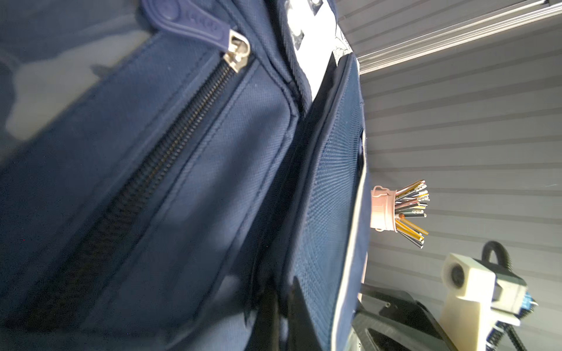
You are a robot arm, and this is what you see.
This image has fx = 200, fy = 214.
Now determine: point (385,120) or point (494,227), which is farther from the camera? point (385,120)
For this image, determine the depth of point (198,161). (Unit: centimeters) 7.4 cm
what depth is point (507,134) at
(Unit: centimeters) 47.2 cm
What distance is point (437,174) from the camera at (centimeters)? 54.8 cm
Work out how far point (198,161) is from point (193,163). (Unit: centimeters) 0.2 cm
